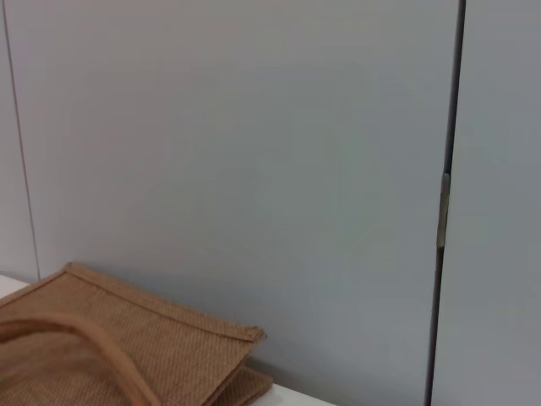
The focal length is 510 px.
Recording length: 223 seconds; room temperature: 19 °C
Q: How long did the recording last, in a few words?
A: 223 seconds
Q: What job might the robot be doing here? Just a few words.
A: Possibly handling a bag
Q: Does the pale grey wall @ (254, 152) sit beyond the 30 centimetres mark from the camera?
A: Yes.
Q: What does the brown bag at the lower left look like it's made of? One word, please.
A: Burlap
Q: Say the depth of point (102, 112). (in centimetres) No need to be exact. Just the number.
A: 44
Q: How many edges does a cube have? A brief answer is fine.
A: 12 edges
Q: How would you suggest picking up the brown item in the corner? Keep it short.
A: Lift it by its curved handle
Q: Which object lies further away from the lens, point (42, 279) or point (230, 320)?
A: point (42, 279)
